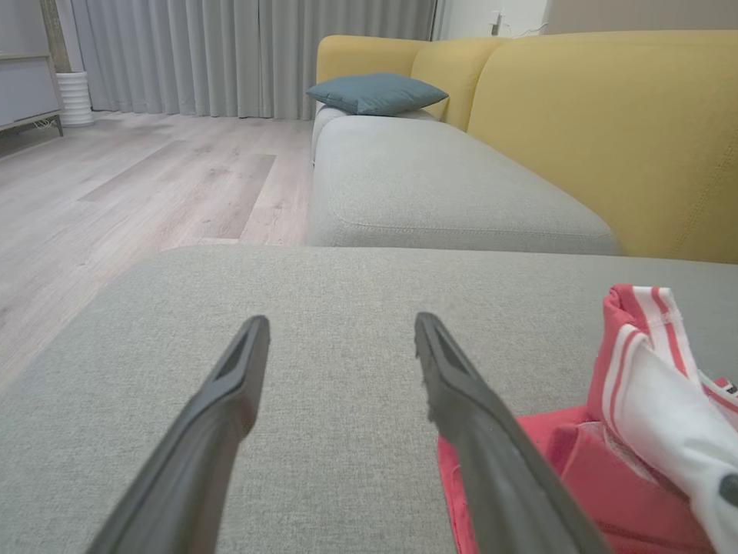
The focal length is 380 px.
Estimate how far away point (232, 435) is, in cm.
7.4
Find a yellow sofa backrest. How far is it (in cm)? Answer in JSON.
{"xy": [669, 121], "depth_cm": 62.3}
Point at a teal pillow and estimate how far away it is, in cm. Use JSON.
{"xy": [379, 93], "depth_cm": 156.9}
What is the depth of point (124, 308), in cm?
35.2
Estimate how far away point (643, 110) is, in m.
0.679
